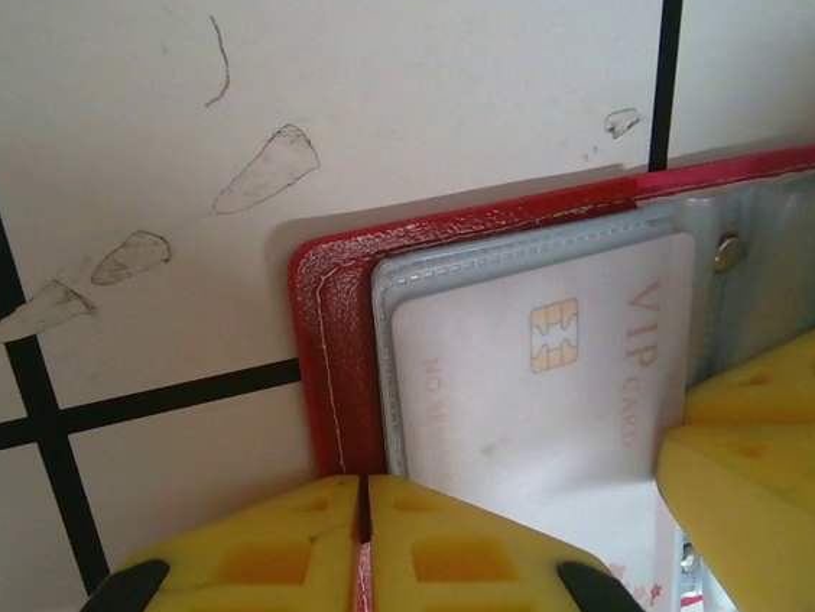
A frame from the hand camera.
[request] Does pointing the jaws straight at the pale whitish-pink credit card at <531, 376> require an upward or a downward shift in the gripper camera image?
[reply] up
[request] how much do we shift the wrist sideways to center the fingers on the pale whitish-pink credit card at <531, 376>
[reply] right: 2.7 cm
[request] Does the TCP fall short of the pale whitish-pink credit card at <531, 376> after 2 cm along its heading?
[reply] no
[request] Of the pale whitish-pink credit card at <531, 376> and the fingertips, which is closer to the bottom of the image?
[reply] the fingertips
